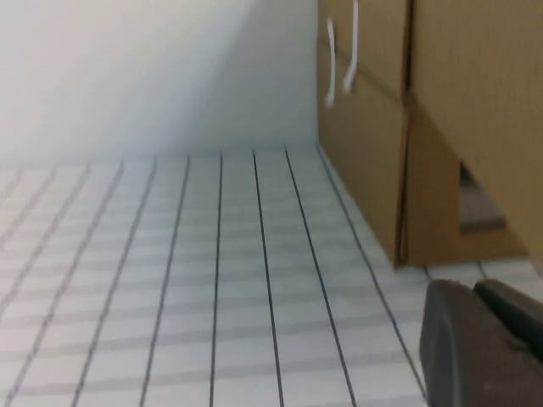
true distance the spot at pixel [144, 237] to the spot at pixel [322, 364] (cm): 25
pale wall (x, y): [128, 69]
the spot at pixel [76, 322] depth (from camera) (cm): 41
